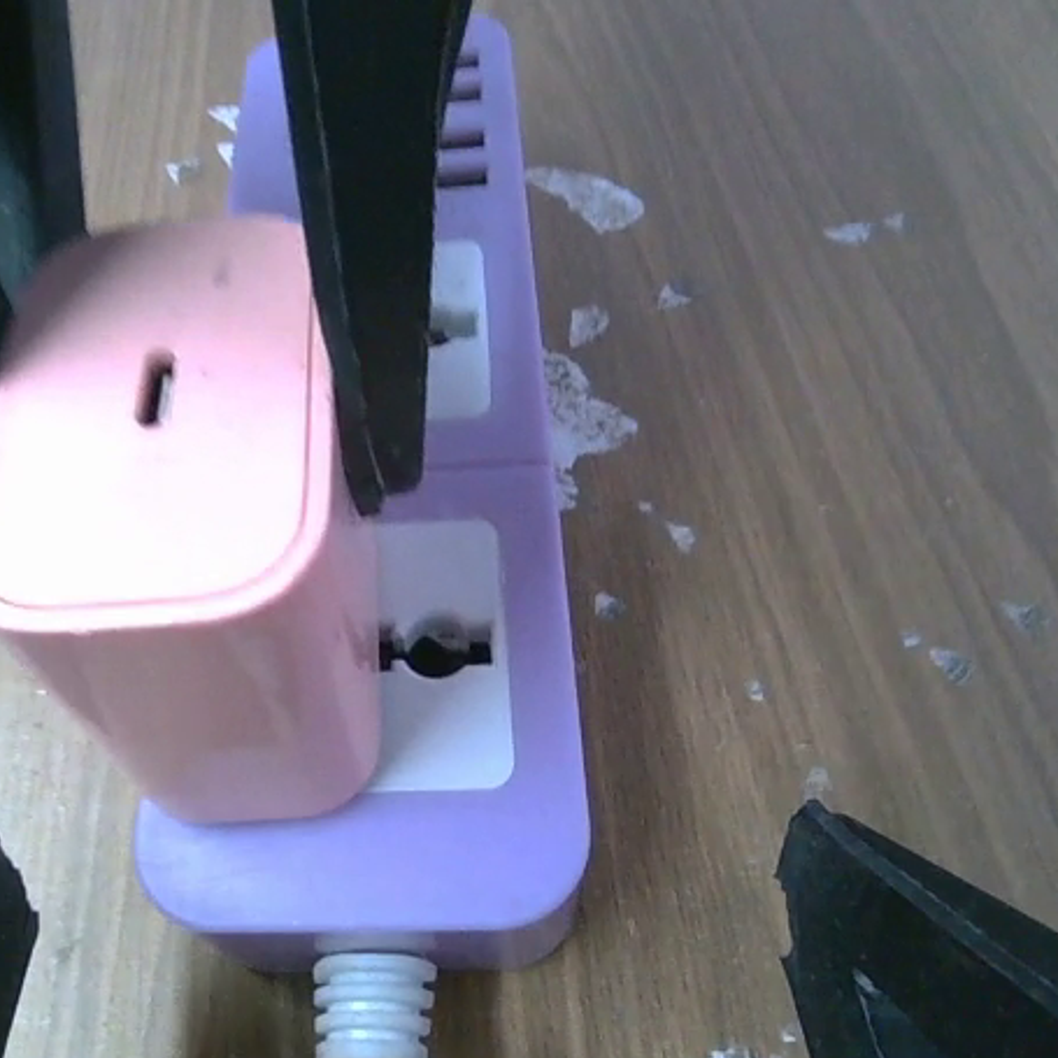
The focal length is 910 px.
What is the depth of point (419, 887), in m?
0.09
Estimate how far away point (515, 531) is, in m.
0.11
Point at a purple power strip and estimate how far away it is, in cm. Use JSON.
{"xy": [454, 877], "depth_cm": 9.4}
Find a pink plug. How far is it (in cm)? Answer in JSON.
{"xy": [159, 540], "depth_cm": 6.2}
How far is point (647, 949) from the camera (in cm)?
11.8
